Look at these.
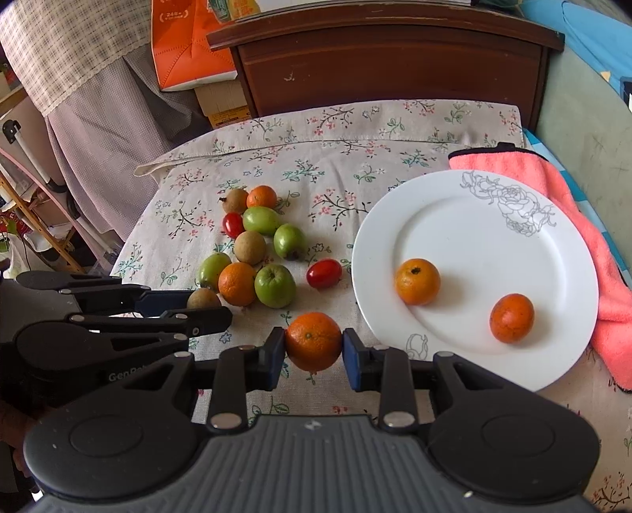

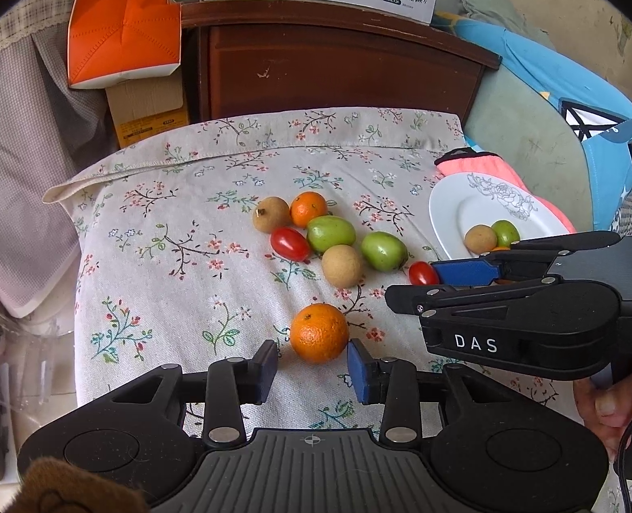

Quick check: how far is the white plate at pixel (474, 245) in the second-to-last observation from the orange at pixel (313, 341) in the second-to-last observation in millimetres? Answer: 162
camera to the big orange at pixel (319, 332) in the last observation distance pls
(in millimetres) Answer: 153
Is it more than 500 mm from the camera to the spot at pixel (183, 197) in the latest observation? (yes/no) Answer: no
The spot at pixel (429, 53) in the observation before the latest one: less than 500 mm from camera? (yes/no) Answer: yes
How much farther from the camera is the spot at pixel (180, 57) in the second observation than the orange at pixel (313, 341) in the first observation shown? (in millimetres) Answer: 185
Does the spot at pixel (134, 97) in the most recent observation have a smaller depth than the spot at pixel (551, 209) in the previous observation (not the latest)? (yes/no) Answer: no
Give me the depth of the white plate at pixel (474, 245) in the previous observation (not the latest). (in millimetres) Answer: 212
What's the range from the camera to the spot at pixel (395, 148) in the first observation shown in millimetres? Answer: 328
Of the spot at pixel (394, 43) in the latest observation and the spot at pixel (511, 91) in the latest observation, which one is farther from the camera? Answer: spot at pixel (511, 91) in the latest observation
